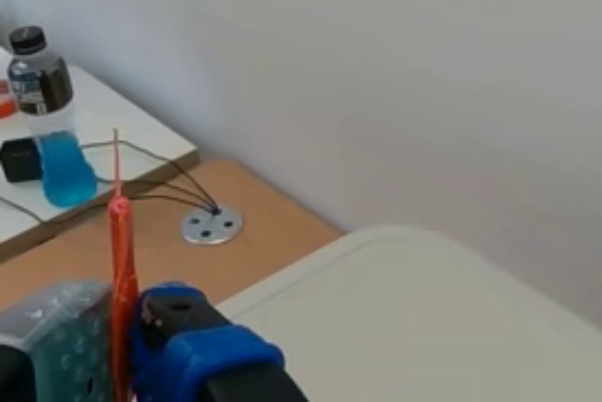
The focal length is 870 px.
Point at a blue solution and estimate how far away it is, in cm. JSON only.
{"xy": [69, 179], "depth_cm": 107.8}
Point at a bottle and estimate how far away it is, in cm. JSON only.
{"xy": [38, 75], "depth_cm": 96.9}
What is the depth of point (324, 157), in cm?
94.2
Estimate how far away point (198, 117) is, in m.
1.149
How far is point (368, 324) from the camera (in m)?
0.560
